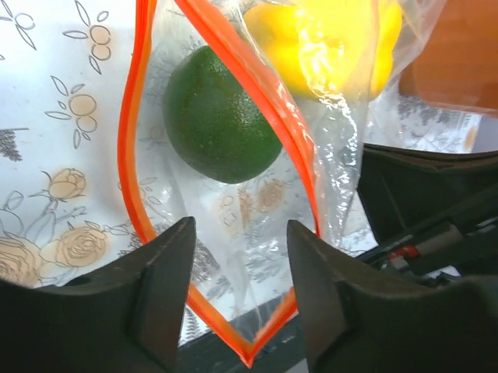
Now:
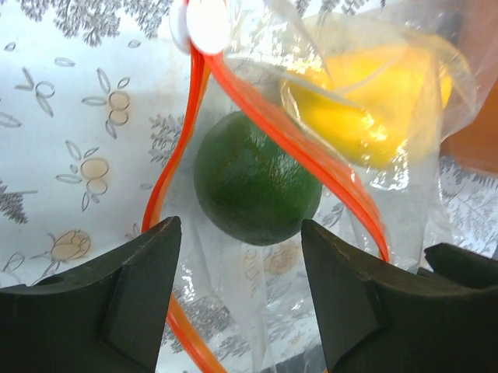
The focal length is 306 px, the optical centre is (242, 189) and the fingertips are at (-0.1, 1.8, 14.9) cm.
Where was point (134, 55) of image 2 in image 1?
out of view
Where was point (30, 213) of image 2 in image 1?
[24, 150]
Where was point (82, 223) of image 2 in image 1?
[76, 161]
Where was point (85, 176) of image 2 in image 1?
[74, 112]
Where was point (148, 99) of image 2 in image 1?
[128, 33]
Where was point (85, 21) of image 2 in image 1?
out of view
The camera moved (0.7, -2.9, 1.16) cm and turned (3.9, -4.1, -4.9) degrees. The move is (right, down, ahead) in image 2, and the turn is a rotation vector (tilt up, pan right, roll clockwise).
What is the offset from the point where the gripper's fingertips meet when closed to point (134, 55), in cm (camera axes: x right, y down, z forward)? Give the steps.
Same point in image 1: out of view, so can't triangulate
Depth by eye ~ 14.9 cm
Right of the camera = (x - centre x) * depth / focal length = (134 - 242) * 14.9 / 306 = -5.3 cm
Down from the camera = (y - centre y) * depth / focal length = (55 - 189) * 14.9 / 306 = -6.5 cm
Offset = (right, down, depth) - fingertips = (-5.3, -6.5, 14.9) - (-0.1, 1.8, 14.9) = (-5.2, -8.3, 0.0) cm
Is that point where the fingertips would close? no
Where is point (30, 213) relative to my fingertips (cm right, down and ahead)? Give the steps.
Same point in image 1: (24, 150)
Lens distortion: small
Without the rotation = (24, 150) rotated by (-3.9, 4.1, 4.9) degrees = (60, 156)
Disparity in y = 156 - 213 = -57 px
Pixels from centre = 156 - 189 = -33 px
Depth = (focal length * move down - pixels from centre * move ahead) / disparity = (306 * (-2.9) - (-33) * 1.16) / (-57) = (-887.4 - (-38.28)) / (-57) = -849.12 / (-57) = 14.9 cm
Right of the camera ~ -10.5 cm
Down from the camera ~ 1.2 cm
Offset = (right, down, depth) - fingertips = (-10.5, 1.2, 14.9) - (-0.1, 1.8, 14.9) = (-10.4, -0.6, 0.0) cm
Is that point where the fingertips would close? no
